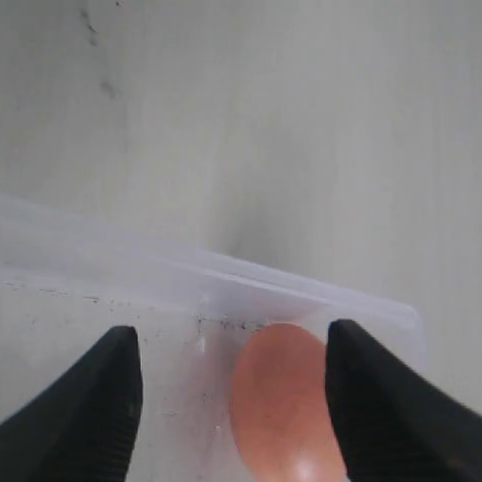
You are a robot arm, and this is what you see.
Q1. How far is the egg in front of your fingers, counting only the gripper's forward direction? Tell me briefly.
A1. Close to 0.9 inches.

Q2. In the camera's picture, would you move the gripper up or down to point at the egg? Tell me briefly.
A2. Move the hand down.

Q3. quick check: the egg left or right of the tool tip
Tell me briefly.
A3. Looks like right.

